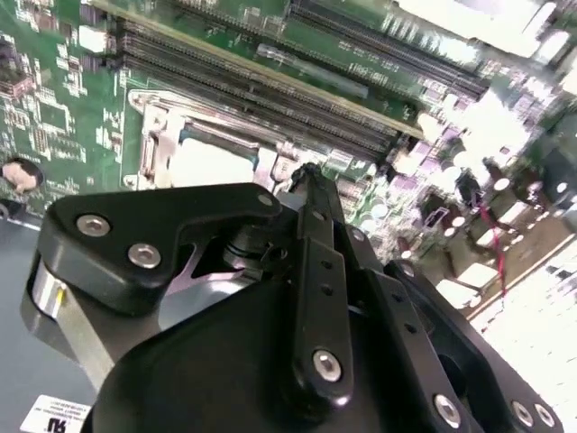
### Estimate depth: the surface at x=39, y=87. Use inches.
Approx. 7.3 inches.

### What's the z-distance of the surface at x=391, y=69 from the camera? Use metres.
Approx. 0.157 metres.

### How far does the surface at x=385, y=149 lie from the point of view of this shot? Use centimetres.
Approx. 17.8 centimetres.

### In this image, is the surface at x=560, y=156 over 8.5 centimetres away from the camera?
Yes.

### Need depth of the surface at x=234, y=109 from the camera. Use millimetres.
Approx. 176 millimetres.

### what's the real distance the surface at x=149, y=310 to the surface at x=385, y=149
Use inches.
Approx. 5.5 inches.

